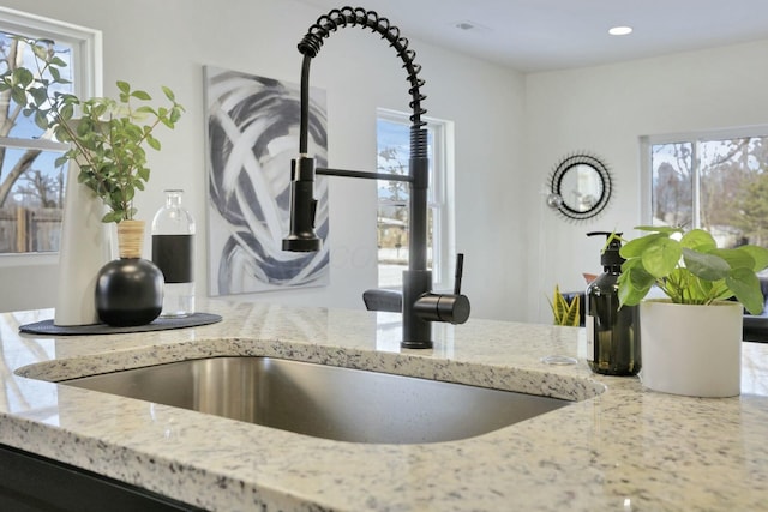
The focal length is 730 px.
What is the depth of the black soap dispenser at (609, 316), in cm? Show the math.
Edge pixels: (612, 233), (612, 376)
Physical size ~ 19.2 cm
Size in the image = 376 - 233 = 143 px
Depth = focal length * physical size / size in the image = 730 * 19.2 / 143 = 98.0 cm
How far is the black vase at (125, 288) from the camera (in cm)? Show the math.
Edge pixels: (129, 257), (129, 327)
Physical size ~ 13.6 cm
Size in the image = 327 - 257 = 70 px
Depth = focal length * physical size / size in the image = 730 * 13.6 / 70 = 141.8 cm
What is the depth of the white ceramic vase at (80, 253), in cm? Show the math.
Edge pixels: (73, 162), (59, 325)
Physical size ~ 33.0 cm
Size in the image = sqrt((73 - 59)**2 + (325 - 162)**2) = 164 px
Depth = focal length * physical size / size in the image = 730 * 33.0 / 164 = 146.9 cm
